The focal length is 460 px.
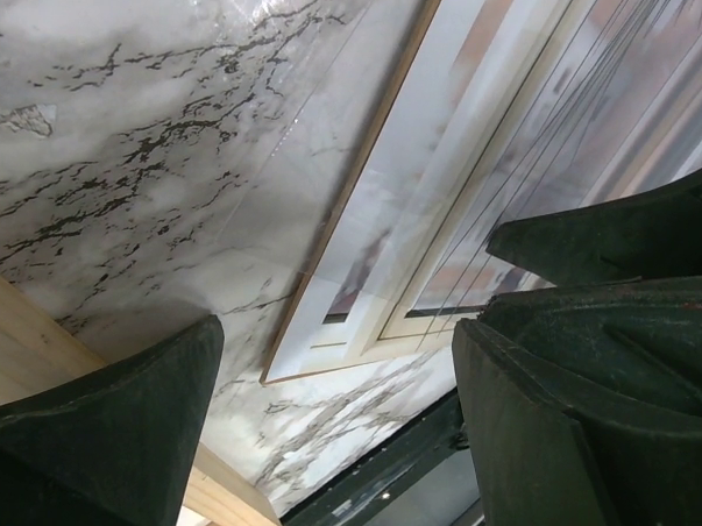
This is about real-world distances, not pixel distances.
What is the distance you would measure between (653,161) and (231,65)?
278 millimetres

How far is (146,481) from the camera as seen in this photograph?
0.097 metres

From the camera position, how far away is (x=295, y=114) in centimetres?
12.2

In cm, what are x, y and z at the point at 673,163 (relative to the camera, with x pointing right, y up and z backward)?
(21.7, 6.7, -30.1)

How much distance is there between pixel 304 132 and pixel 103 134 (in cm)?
5.0

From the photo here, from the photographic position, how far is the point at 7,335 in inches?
3.62

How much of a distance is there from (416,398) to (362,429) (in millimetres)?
43

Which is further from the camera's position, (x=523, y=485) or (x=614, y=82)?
(x=614, y=82)

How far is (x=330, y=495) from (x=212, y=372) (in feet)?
0.733

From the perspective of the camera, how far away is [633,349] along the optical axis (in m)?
0.129

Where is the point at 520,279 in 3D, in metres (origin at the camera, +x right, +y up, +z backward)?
(0.100, -0.010, -0.266)

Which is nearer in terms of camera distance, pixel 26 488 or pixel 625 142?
pixel 26 488

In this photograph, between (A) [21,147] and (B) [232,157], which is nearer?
(A) [21,147]

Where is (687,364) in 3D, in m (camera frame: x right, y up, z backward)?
(0.095, -0.029, -0.125)

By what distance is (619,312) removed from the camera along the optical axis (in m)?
0.127

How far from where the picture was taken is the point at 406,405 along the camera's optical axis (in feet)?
0.969

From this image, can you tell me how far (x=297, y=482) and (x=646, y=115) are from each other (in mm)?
282

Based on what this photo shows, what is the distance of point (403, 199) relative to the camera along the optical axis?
161 millimetres

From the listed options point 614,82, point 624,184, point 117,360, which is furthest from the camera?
point 624,184

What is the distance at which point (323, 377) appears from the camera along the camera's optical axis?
213 mm

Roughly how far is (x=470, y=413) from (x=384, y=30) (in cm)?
10.9

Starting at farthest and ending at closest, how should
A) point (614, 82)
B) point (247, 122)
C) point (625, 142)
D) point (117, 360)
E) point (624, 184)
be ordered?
point (624, 184) > point (625, 142) > point (614, 82) > point (117, 360) > point (247, 122)

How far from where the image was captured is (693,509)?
0.173 feet
